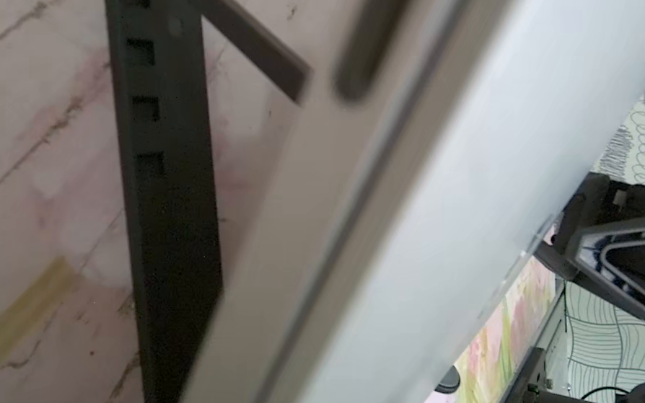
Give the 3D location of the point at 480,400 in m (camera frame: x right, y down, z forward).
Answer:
(0.116, 0.140, 0.397)

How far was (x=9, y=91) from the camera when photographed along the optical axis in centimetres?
9.3

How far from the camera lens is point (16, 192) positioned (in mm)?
95

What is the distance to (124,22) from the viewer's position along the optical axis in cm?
11.4

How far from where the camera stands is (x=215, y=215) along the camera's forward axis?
5.65 inches

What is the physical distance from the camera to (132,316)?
0.401ft

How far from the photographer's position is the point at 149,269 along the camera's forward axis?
0.123 meters

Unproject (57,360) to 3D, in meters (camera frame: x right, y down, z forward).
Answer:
(-0.061, 0.034, 0.105)

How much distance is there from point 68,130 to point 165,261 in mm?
42

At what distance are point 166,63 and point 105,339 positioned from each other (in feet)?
0.227

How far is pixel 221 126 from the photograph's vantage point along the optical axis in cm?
14.7

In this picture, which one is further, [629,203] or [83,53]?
[629,203]

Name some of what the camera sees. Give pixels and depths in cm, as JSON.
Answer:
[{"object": "dark stand", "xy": [160, 114], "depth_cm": 12.6}]

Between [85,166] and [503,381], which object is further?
[503,381]

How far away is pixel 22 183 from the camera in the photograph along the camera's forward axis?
0.096 meters

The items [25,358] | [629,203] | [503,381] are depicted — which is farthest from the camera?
[503,381]

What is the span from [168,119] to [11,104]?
41 mm

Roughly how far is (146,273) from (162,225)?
0.013 m
